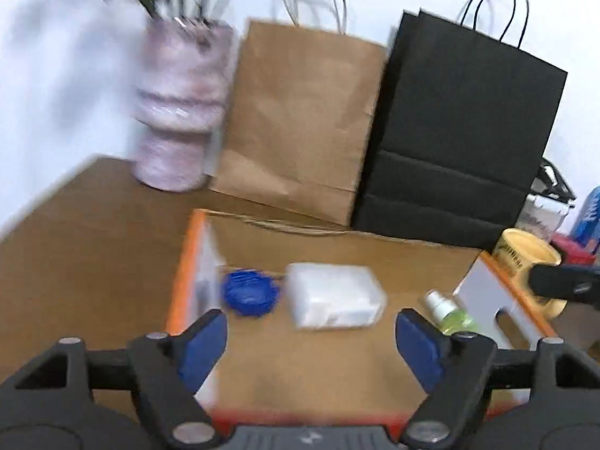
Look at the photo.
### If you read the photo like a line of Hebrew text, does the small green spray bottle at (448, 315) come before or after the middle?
before

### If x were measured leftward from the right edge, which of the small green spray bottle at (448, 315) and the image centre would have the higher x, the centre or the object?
the centre

